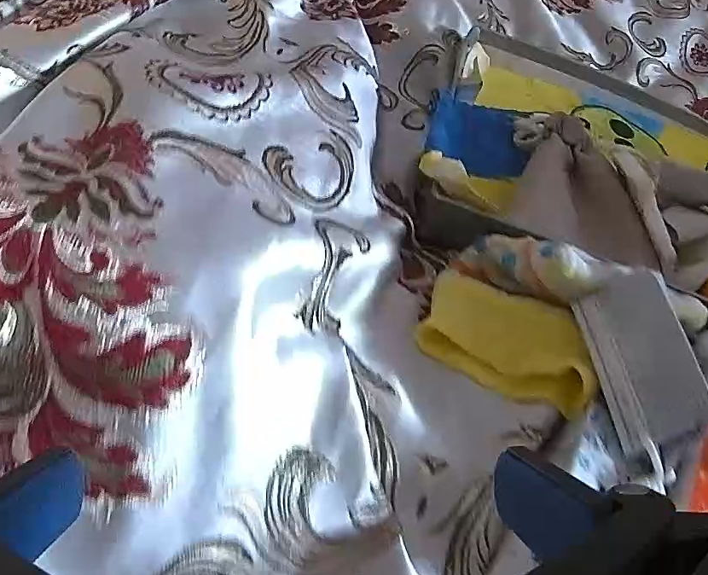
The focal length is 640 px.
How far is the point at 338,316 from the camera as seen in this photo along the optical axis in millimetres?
287

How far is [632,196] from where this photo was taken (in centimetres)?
40.2

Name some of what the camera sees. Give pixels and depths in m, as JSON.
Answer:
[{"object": "shiny silver bedspread", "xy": [248, 309], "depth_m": 0.233}, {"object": "grey pouch", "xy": [653, 364], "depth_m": 0.262}, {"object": "folded yellow cloth", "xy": [504, 339], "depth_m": 0.307}]

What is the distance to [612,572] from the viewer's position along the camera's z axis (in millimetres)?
71

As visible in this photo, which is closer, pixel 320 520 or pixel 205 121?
pixel 320 520

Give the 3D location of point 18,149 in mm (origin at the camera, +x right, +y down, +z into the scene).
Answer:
(-135, -57, 229)

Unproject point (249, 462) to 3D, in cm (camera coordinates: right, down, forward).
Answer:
(-3.5, 5.9, 20.8)

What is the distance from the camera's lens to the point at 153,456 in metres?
0.19

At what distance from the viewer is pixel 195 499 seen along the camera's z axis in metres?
0.19

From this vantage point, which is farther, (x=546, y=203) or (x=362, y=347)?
(x=546, y=203)

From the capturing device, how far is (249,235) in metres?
0.26

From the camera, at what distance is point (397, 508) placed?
0.24 meters

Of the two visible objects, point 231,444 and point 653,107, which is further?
point 653,107

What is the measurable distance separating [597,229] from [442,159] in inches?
4.54

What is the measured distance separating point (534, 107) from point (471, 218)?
0.704 feet

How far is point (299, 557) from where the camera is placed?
8.02 inches

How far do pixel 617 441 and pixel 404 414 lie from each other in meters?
0.10

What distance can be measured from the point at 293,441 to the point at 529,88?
1.424 ft
